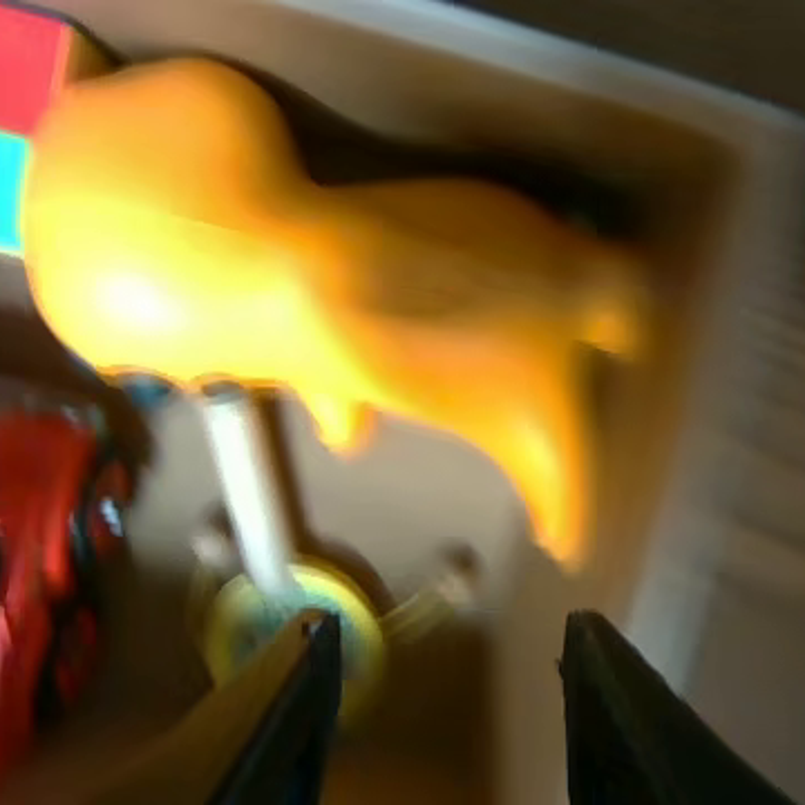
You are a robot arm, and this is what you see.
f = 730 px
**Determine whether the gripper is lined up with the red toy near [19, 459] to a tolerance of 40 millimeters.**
nope

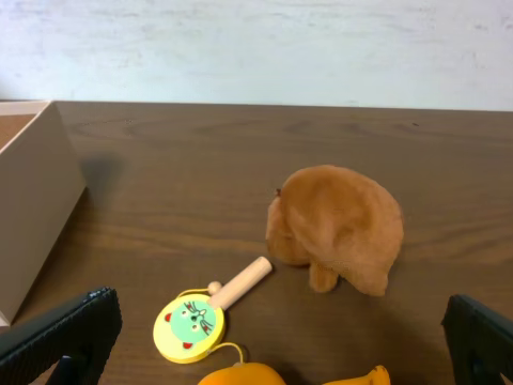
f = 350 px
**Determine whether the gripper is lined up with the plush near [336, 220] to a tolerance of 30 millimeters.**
nope

